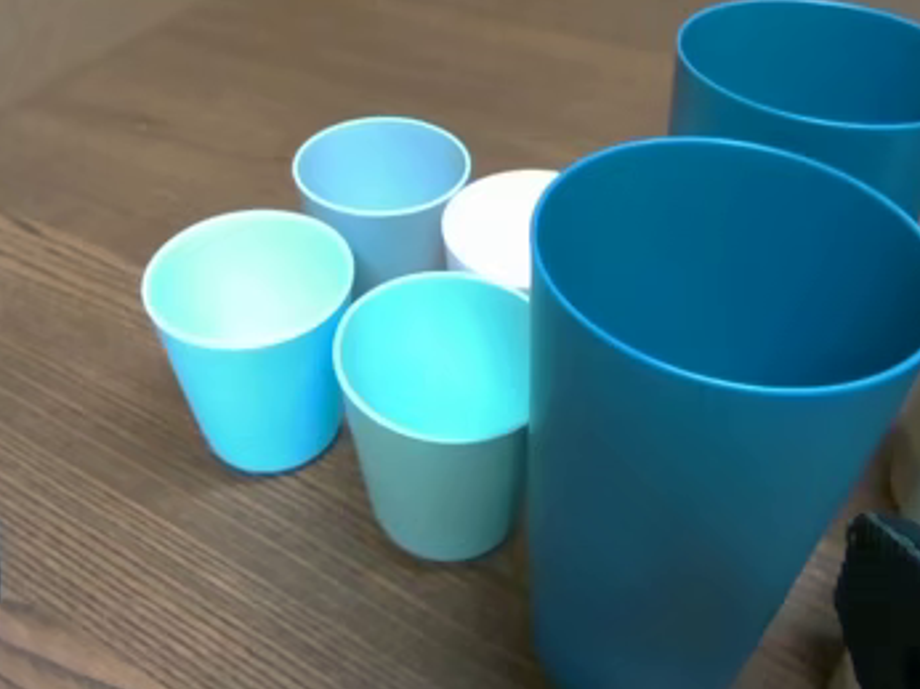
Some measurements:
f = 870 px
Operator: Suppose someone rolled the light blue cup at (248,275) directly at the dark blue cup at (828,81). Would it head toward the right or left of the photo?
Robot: right
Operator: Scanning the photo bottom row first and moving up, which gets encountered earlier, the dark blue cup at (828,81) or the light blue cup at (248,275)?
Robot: the light blue cup
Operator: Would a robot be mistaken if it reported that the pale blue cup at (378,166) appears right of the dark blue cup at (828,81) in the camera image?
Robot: yes
